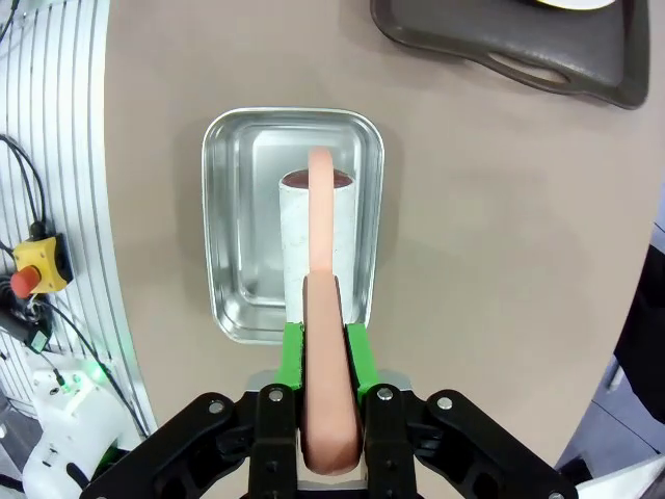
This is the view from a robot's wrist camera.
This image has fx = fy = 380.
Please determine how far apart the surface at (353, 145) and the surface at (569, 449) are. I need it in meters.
2.153 meters
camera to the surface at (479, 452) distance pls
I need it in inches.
3.2 inches
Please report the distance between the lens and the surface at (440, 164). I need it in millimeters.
311 millimeters
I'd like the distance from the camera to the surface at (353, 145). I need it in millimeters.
299 millimeters
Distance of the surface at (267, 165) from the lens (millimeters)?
308 millimeters
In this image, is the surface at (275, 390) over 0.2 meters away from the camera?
no
